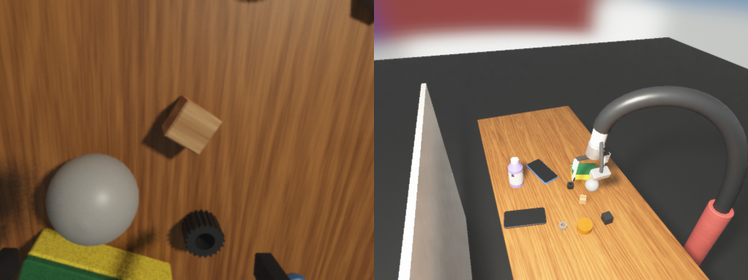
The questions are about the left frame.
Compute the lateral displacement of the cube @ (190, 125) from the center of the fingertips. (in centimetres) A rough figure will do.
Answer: 3 centimetres to the right.
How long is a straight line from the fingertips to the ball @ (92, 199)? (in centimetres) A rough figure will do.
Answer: It measures 4 centimetres.
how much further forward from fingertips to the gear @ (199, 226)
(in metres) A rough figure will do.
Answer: 0.06 metres in the pointing direction.
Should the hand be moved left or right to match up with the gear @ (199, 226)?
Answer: right
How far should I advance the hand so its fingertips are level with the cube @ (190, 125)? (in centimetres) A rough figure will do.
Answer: Approx. 4 centimetres.
